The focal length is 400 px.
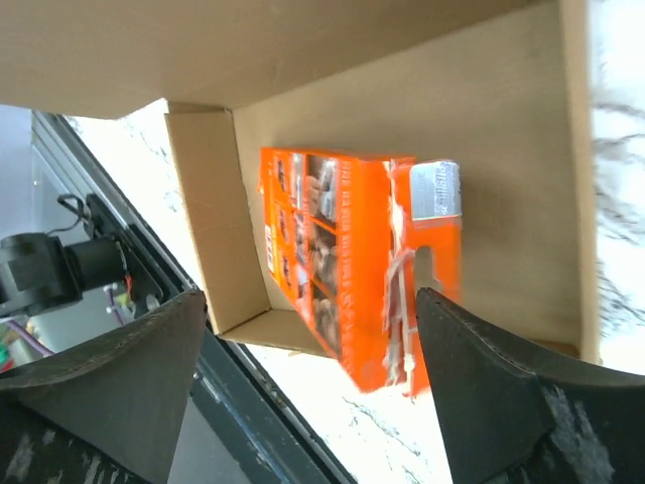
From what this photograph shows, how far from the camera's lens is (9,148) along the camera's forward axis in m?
0.619

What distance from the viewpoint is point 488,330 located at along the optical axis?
9.8cm

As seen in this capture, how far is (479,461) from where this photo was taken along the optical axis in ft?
0.288

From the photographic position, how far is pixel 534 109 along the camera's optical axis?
0.204 meters

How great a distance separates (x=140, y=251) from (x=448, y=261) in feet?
1.439

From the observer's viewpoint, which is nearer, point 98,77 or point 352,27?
point 352,27

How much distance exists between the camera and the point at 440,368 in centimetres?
11.6

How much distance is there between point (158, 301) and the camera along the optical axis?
49.1 cm

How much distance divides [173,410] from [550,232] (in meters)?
0.201

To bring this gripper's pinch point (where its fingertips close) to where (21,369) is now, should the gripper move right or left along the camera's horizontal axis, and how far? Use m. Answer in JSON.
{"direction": "left", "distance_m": 0.053}

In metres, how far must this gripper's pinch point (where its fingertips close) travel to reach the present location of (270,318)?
0.208

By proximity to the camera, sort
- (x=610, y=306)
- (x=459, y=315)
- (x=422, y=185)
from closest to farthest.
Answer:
(x=459, y=315) → (x=422, y=185) → (x=610, y=306)

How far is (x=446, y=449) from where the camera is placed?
0.367 ft

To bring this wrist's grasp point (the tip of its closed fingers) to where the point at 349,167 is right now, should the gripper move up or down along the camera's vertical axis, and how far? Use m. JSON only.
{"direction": "up", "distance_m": 0.050}

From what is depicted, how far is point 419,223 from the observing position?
6.20 inches

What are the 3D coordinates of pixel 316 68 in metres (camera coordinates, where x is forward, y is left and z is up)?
(0.254, 0.005, 0.113)

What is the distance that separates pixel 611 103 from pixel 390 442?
0.278 m

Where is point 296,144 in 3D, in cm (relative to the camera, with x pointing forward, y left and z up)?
(30.6, 2.2, 7.7)

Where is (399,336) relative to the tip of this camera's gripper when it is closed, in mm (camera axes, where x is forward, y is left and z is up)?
(18, -37, -19)

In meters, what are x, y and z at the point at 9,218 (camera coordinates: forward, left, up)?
(0.697, 0.563, 0.046)

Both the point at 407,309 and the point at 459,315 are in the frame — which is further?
the point at 407,309

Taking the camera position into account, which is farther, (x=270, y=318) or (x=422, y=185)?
(x=270, y=318)

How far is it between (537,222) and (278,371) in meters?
0.272

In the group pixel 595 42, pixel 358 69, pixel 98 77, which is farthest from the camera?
pixel 358 69

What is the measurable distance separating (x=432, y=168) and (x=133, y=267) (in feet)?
1.519

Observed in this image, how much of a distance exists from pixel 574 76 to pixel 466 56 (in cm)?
5.6

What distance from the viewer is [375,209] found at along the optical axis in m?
0.159
